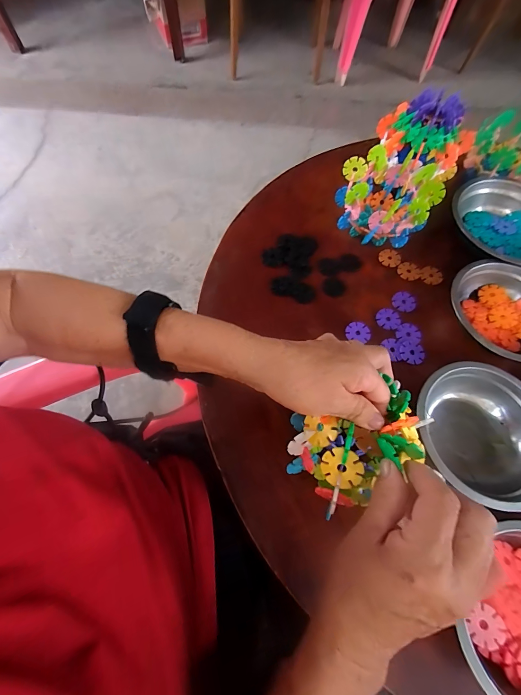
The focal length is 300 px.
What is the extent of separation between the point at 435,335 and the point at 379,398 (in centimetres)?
21.8

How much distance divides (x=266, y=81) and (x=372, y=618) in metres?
1.954

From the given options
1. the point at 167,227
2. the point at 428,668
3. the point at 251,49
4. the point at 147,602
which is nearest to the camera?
the point at 147,602

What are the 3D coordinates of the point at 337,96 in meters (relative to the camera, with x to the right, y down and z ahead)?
(0.359, -1.184, 1.423)

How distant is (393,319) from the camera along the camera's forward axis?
1.332 ft

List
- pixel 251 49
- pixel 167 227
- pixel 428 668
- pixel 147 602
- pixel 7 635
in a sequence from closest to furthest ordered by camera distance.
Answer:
pixel 7 635 < pixel 147 602 < pixel 428 668 < pixel 167 227 < pixel 251 49

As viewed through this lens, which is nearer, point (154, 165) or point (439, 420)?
point (439, 420)

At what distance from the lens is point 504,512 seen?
11.17 inches

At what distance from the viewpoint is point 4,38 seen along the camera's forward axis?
1531 mm

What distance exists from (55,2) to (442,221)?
7.412ft

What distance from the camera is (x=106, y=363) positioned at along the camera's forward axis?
250 millimetres

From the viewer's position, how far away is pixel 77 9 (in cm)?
152.2

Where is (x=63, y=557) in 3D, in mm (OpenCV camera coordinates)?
(-109, 116, 160)

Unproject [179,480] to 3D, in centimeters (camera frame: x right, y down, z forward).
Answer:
(-8.9, 14.4, 32.0)

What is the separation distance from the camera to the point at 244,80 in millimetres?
1451

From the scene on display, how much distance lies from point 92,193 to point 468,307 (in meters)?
1.466

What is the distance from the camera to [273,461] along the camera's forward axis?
1.079 feet

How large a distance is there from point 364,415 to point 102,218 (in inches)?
56.16

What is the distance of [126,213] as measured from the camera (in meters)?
1.250

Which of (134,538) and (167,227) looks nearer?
(134,538)

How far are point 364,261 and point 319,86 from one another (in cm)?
149.3

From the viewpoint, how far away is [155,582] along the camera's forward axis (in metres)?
0.203
